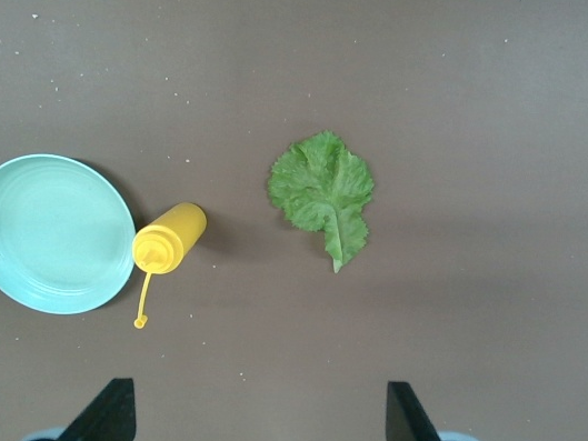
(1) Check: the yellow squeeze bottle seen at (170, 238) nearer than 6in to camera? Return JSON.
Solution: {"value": false}
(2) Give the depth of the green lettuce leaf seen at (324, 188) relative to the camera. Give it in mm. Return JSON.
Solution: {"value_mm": 520}
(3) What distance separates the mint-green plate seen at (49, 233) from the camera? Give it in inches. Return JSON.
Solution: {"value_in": 20.8}
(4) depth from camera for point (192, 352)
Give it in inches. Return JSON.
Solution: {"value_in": 22.6}
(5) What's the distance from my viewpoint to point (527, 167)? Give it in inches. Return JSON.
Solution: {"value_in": 20.8}
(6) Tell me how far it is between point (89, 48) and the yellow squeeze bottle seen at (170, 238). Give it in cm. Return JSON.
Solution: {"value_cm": 26.1}
